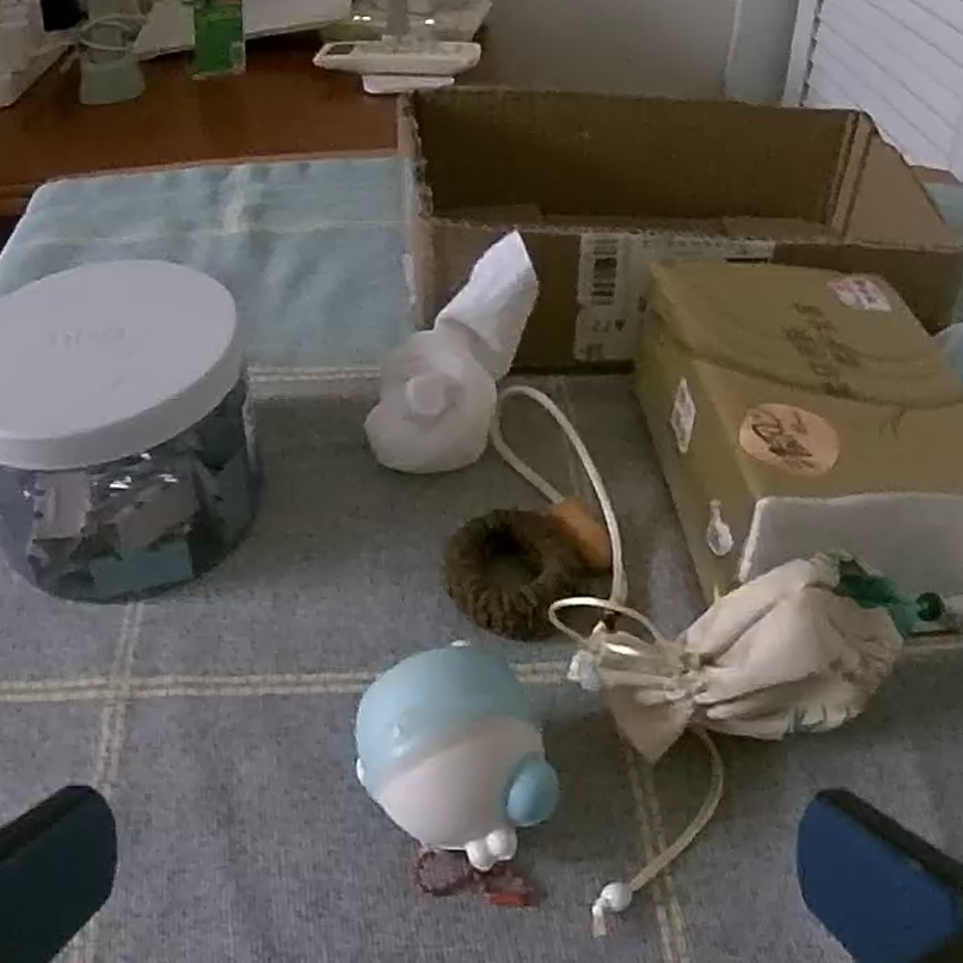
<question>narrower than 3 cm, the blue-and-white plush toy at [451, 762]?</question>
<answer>Nope</answer>
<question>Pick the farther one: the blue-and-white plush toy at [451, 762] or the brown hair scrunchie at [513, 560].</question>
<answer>The brown hair scrunchie is further away.</answer>
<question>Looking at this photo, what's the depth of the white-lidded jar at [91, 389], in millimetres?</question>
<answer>290 mm, roughly.</answer>
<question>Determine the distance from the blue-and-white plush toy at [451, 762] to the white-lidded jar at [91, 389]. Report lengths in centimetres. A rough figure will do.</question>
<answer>15 cm</answer>
